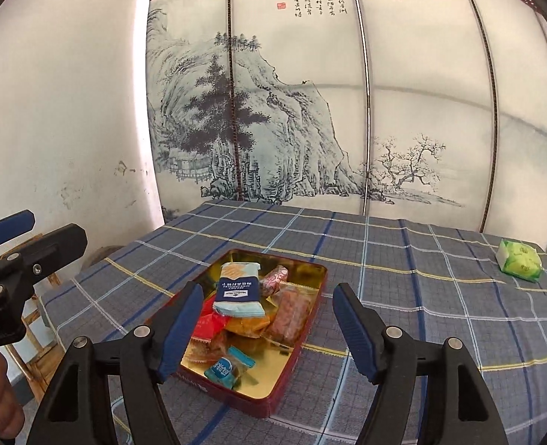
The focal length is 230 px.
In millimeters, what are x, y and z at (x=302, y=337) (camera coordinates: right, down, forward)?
(32, 123, 226)

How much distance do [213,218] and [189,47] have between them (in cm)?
76.5

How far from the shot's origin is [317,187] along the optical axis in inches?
32.80

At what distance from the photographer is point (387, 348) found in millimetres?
67

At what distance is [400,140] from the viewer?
25.99 inches

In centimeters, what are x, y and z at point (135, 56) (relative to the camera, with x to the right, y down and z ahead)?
(-71.3, -87.4, 80.5)

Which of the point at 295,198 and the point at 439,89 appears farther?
the point at 295,198

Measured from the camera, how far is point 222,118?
832 mm

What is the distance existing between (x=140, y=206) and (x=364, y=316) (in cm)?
125.9

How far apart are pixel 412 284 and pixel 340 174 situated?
518mm

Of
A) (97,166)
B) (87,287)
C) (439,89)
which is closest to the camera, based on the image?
(87,287)

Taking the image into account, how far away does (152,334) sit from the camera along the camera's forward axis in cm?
6.9

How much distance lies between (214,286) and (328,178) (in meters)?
0.592

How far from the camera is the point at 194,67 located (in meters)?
0.768

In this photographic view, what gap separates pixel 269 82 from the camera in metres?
0.725

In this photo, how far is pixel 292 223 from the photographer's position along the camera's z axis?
2.094ft

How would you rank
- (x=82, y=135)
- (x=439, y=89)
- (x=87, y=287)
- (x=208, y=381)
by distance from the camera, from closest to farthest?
(x=208, y=381) < (x=87, y=287) < (x=439, y=89) < (x=82, y=135)

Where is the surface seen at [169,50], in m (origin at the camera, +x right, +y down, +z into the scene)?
(-0.467, -0.793, 0.756)

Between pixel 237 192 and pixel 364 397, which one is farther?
pixel 237 192

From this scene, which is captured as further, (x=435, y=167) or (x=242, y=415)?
(x=435, y=167)

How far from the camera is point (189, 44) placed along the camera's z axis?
2.382 feet

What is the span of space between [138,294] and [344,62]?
2.888 feet

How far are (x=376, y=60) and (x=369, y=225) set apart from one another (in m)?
0.564
